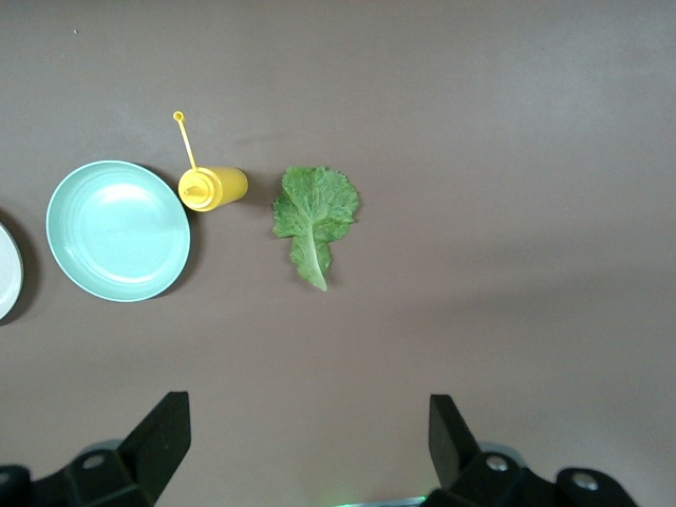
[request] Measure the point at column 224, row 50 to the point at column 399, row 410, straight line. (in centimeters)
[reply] 58.6cm.
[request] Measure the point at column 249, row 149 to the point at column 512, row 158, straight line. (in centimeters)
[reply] 36.8cm.
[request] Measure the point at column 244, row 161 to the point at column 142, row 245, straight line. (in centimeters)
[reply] 19.3cm.
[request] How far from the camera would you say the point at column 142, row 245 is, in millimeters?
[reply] 586mm.
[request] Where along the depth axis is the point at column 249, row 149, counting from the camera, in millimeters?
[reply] 568mm.
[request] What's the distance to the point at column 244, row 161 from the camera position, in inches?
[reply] 22.5in.
